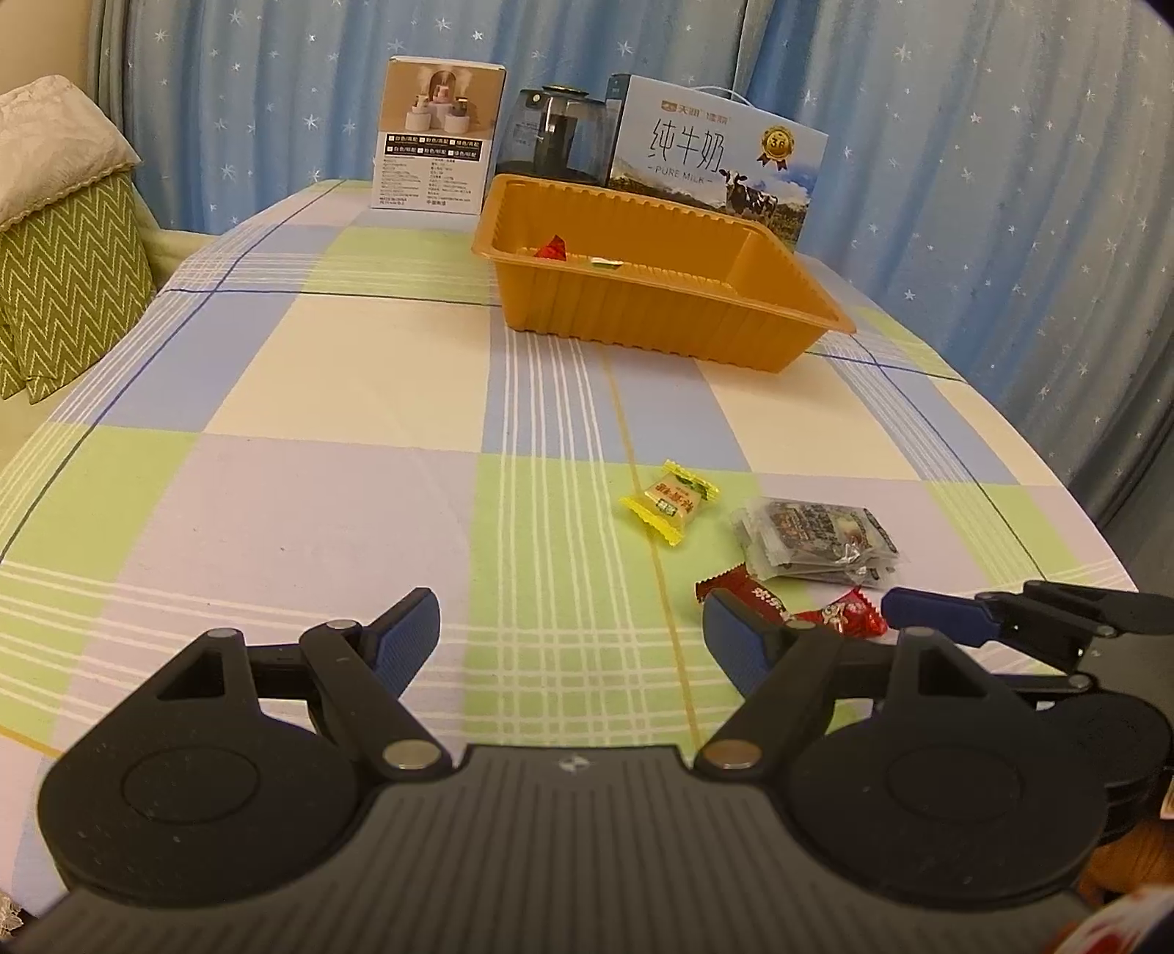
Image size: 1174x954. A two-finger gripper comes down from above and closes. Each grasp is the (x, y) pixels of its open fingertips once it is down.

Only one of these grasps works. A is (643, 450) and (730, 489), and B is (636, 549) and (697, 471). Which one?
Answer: B

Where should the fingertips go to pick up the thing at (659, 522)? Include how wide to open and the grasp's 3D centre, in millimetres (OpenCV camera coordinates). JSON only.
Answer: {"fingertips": [[630, 479], [712, 533]], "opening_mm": 47, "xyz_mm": [46, 20, 256]}

